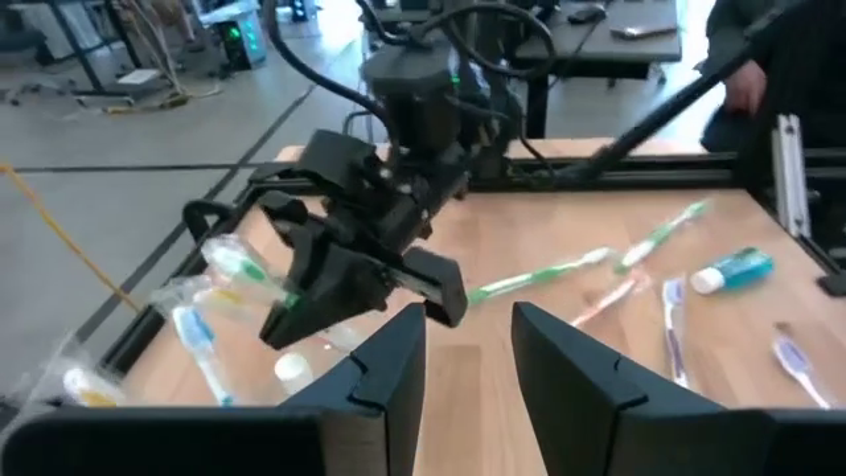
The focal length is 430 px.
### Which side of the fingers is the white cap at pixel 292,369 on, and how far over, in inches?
4.0 inches to the left

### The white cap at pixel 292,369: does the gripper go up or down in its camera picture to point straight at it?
down

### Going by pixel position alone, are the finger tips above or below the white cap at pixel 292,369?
above

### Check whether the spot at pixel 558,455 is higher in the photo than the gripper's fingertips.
no

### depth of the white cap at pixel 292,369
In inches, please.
11.5 inches

